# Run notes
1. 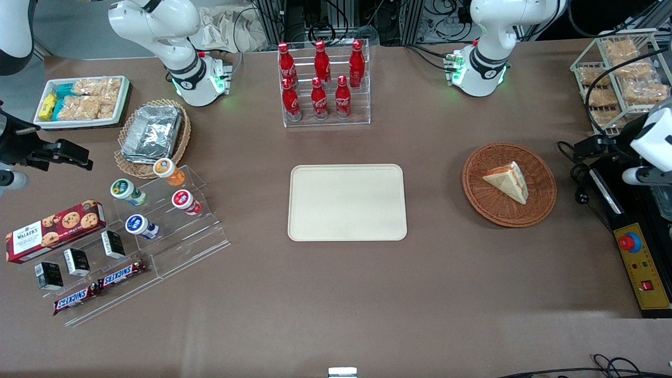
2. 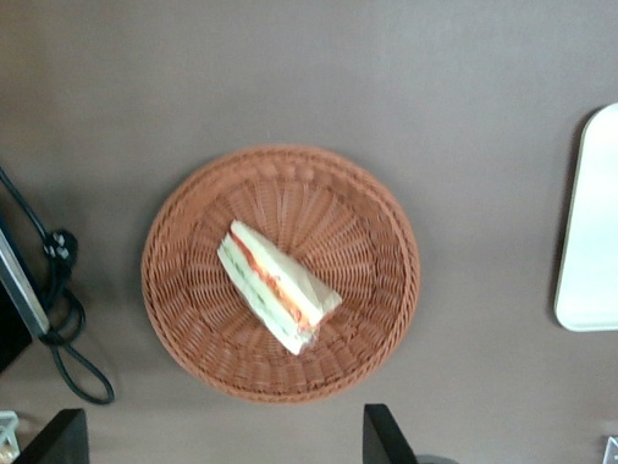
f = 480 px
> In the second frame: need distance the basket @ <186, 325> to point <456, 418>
Approx. 373 mm.
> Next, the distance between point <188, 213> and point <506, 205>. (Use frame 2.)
Approx. 352 mm.
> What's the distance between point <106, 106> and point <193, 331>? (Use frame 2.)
Approx. 261 mm.
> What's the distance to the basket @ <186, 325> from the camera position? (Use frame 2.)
Approx. 531 mm.
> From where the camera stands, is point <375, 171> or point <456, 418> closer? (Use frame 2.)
Point <375, 171>.
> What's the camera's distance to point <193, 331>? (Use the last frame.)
Approx. 537 mm.
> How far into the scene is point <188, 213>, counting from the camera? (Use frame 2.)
Approx. 493 mm.
